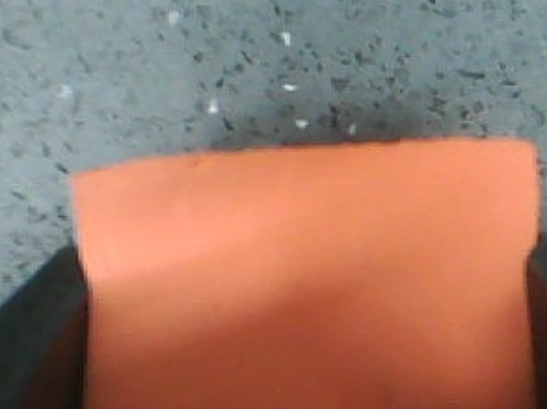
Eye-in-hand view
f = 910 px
> How far away does pixel column 341, row 108 sit from the point where this was shot? (Unit: cm)
Approx. 18.0 cm.
> How far is pixel column 328, row 132 from where the picture was taken? (Unit: cm)
Approx. 17.9 cm.
> Give me the range from the camera to pixel column 133, row 56. (Unit: cm)
Approx. 18.1 cm.
> What's the depth to pixel column 235, row 71? (Unit: cm)
Approx. 18.1 cm.
